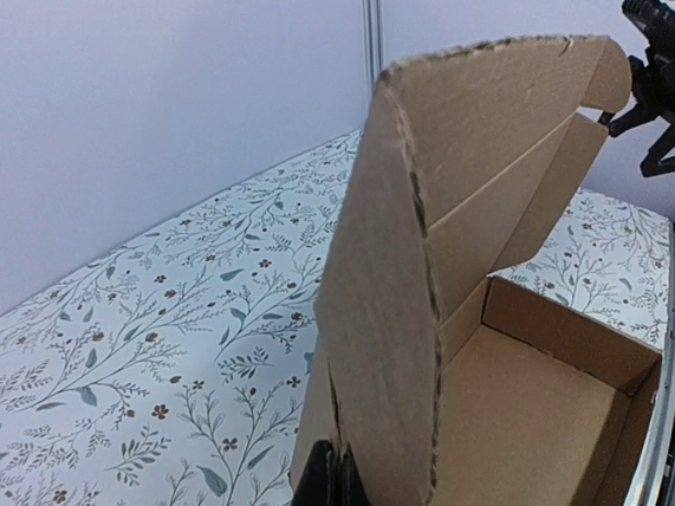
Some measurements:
How far from the camera would you say point <609, 452> is?
Answer:
256 millimetres.
How far from the camera would you say point <634, 324> is?
Answer:
369 millimetres.
How far from the camera would you say point <271, 446> is?
Answer:
301 millimetres.
How far from the camera would you say point <187, 254> is?
Answer:
538 millimetres.
How far from the camera would you say point <246, 440> is?
Answer:
307 millimetres.
How far from the camera would you say point <229, 305> is?
Answer:
446 millimetres.
Point <188, 5> is how far from the camera?
Answer:
513 millimetres.
